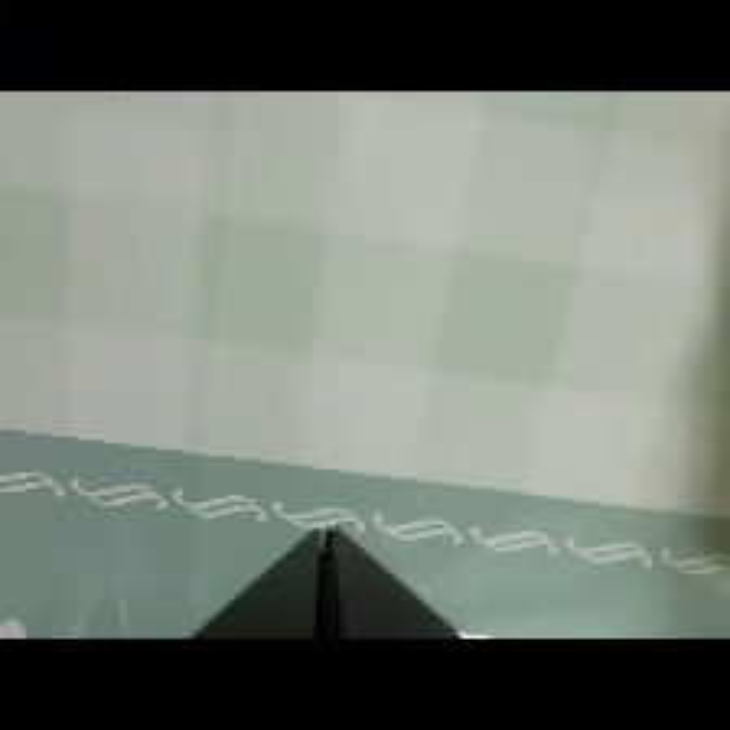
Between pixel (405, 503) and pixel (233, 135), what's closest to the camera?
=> pixel (233, 135)
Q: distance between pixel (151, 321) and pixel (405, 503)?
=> around 115 millimeters
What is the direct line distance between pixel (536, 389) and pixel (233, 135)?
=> around 135 millimeters
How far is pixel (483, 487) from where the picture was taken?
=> around 282 millimeters
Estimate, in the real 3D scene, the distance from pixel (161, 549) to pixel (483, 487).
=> around 125 millimeters
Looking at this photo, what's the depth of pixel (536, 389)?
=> around 268 millimeters
